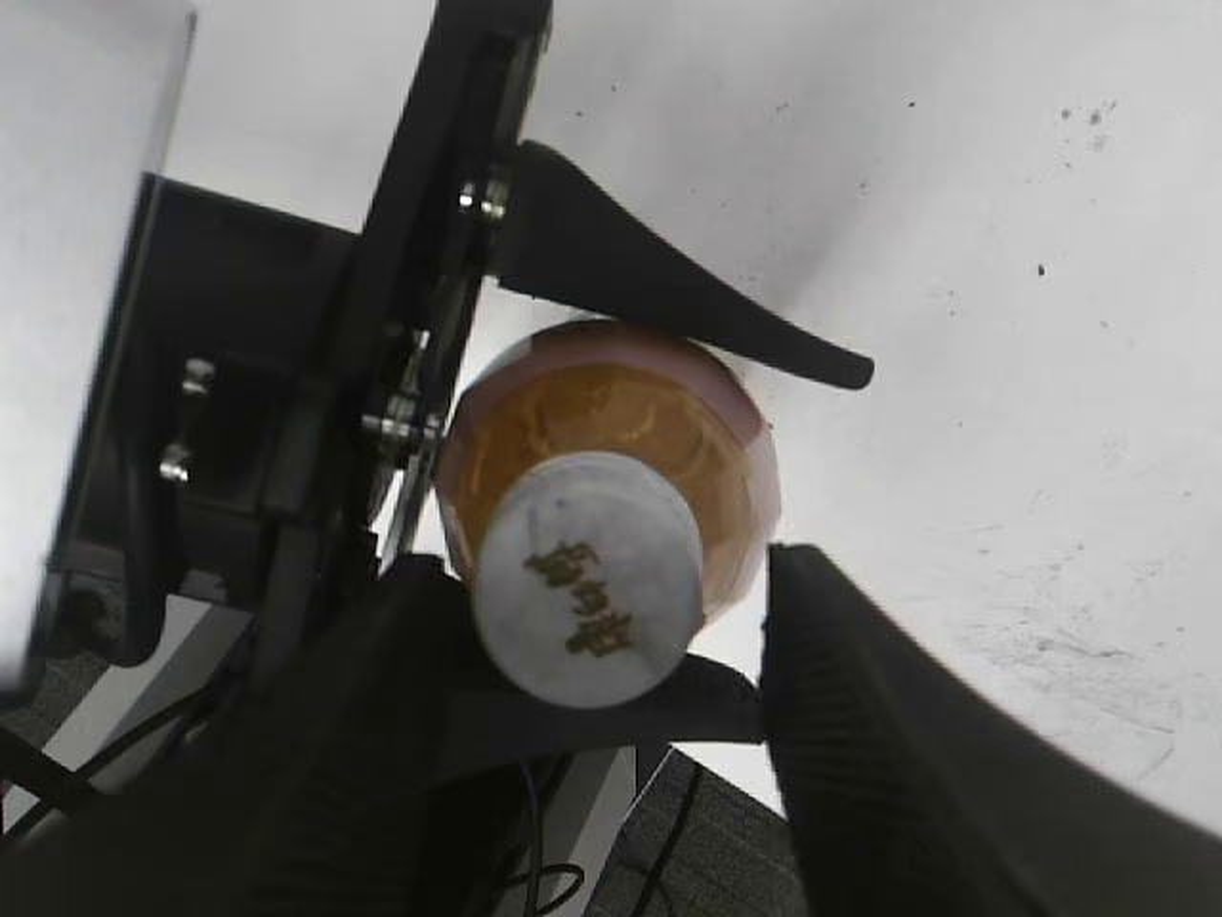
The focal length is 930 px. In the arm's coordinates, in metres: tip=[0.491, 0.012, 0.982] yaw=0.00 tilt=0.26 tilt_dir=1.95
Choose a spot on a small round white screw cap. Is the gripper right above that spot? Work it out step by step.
Small round white screw cap: at (587, 579)
Going straight down, the gripper lands at: (606, 620)
Gap right in the picture ≈ -0.002 m
Gap up in the picture ≈ 0.008 m
Picture right, in the arm's axes = (cos(yaw), sin(yaw)) = (cos(0.00), sin(0.00)) = (1.000, 0.000)
Picture up, in the arm's axes = (-sin(yaw), cos(yaw)) = (0.000, 1.000)
Move = gap right × picture right + gap up × picture up = -0.002 × (1.000, 0.000) + 0.008 × (0.000, 1.000) = (-0.002, 0.008) m
Target = tip + move = (0.491, 0.012) + (-0.002, 0.008) = (0.489, 0.020) m
Distance to move = √((-0.002)² + 0.008²) = 0.008 m
Lined up (within 0.02 m)? 0.008 < 0.02, so yes
